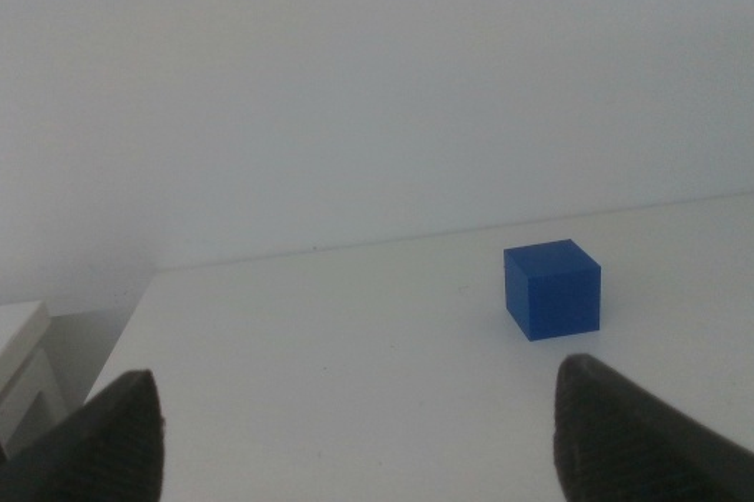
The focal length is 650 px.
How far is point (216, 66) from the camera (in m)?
0.561
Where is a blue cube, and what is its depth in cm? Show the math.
Location: (554, 289)
Edges: (505, 297), (599, 282)
Apparent size = √((599 − 505)² + (297 − 282)²) = 95 px
Physical size ≈ 6.6 cm
Depth = focal length × physical size / apparent size = 650 × 6.6 / 95 = 45.2 cm
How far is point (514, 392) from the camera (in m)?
0.395
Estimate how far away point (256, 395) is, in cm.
42.7
